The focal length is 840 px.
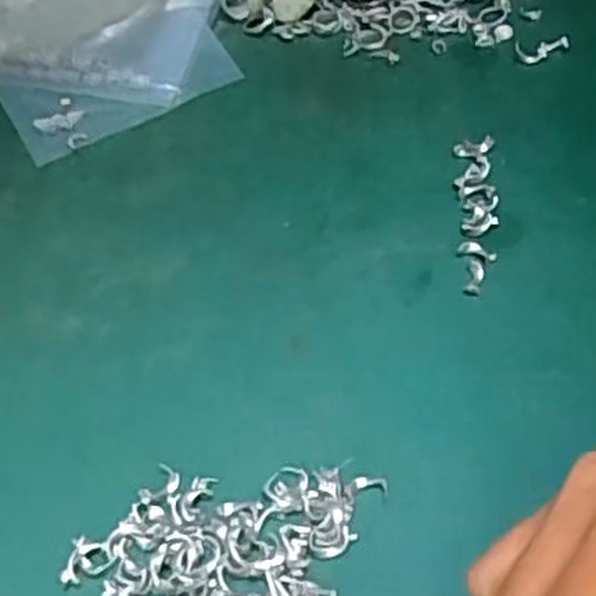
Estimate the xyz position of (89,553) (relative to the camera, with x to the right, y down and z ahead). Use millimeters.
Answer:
(-85, 105, 364)

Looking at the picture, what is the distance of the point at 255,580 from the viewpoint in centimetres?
34.7

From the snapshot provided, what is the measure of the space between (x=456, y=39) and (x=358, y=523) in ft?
1.195

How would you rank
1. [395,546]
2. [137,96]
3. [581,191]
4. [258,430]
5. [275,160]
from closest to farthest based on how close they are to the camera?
[395,546] < [258,430] < [581,191] < [275,160] < [137,96]

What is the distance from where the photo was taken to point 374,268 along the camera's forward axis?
452 millimetres

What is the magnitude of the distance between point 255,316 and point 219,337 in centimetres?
2.1

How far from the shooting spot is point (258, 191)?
1.637 ft

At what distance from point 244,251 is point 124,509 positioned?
156 millimetres

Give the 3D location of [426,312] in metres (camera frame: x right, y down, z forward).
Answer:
(0.065, 0.007, 0.425)

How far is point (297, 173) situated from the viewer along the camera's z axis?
50.5cm

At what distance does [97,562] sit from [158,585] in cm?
3.0

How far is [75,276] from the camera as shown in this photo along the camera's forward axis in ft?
1.559

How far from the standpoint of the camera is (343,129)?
52.9 cm

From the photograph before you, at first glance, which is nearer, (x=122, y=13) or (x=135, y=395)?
(x=135, y=395)

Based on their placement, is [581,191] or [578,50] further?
[578,50]

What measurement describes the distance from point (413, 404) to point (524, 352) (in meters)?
0.061

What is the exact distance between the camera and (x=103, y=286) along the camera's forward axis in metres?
0.466

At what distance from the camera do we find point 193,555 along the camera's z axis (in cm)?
35.5

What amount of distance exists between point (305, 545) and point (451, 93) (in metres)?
0.316

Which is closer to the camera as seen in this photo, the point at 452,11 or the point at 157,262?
the point at 157,262

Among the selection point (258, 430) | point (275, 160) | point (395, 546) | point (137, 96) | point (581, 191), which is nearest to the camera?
point (395, 546)

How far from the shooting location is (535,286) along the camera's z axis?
0.425 meters

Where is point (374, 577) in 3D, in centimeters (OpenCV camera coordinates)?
(3.1, 11.1, 34.3)
